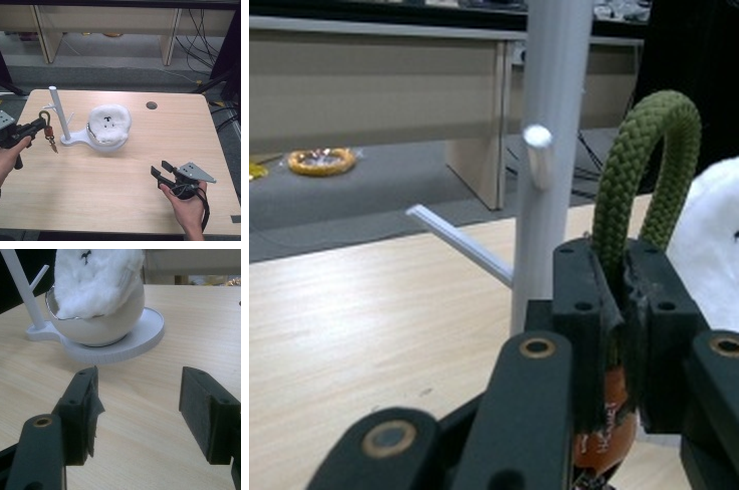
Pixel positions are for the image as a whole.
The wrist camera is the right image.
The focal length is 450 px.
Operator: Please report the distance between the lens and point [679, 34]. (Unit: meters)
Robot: 1.303 meters from the camera.
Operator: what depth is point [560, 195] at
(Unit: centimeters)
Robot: Somewhere near 16.7 centimeters.
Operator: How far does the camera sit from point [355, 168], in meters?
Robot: The depth is 2.277 meters.
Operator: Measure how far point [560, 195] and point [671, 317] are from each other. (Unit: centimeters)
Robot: roughly 9.8 centimeters
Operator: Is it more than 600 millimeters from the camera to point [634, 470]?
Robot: no
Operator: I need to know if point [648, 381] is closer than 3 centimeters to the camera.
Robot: no
